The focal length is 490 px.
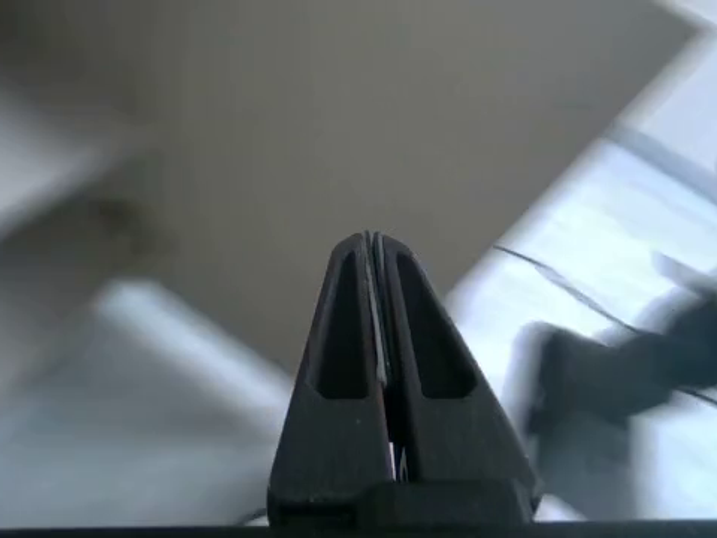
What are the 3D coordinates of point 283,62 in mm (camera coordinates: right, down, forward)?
(-68, -185, 434)

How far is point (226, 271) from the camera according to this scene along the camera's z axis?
2.168 feet

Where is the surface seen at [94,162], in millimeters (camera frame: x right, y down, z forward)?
(-266, -108, 478)

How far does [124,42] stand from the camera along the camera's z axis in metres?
0.475

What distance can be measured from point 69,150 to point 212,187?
0.495 feet

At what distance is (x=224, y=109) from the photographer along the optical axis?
0.488m

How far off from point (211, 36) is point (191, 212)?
0.748ft

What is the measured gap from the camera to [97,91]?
52.3 centimetres

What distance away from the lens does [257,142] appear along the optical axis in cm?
50.1

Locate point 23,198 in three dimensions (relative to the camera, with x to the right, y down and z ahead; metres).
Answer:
(-0.299, -0.063, 0.419)

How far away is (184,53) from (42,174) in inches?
6.94

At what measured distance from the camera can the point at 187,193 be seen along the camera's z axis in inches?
22.92

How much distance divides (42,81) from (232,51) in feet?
0.762

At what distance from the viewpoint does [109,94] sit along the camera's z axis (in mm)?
524

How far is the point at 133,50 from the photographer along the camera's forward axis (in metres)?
0.476

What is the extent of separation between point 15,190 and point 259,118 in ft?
0.757

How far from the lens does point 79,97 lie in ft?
1.705
